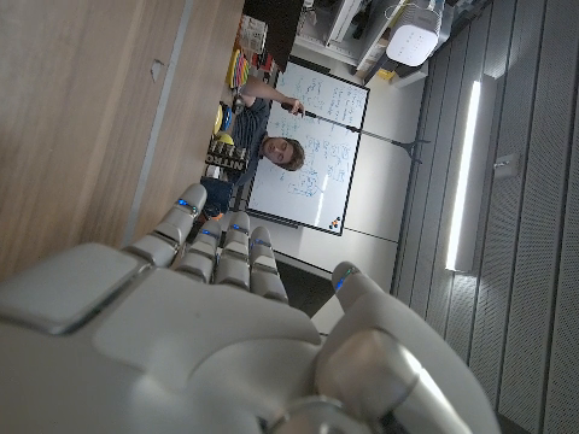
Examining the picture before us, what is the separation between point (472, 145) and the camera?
1740 mm

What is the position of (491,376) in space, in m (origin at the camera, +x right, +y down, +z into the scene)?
(1.075, 0.788, 1.426)

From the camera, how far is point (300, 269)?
0.791 m

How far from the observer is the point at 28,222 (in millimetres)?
129

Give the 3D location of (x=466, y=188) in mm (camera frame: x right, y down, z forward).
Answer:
(1112, -163, 1710)

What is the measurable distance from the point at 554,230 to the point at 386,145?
1.431 metres

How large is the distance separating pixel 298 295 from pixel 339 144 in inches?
61.76

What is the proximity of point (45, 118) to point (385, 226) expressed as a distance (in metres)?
2.547

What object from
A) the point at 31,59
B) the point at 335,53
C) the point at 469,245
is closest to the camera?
the point at 31,59

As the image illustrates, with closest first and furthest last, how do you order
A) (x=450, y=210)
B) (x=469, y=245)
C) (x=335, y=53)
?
(x=469, y=245)
(x=450, y=210)
(x=335, y=53)

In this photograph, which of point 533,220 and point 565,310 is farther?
point 533,220

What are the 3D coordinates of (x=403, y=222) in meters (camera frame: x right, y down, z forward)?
(1.049, 0.048, 2.481)

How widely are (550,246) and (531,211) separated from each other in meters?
0.199

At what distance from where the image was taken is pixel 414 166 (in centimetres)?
249.8

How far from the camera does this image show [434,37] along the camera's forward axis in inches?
70.59

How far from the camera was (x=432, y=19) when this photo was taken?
1.770 m

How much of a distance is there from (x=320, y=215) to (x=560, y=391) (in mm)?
1501

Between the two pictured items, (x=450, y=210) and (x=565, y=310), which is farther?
(x=450, y=210)

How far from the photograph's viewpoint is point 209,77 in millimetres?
418

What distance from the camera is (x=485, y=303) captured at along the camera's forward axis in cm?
155.6

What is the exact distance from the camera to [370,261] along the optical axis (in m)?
2.428

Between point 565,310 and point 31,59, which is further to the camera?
point 565,310

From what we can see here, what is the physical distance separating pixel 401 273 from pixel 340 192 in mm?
875
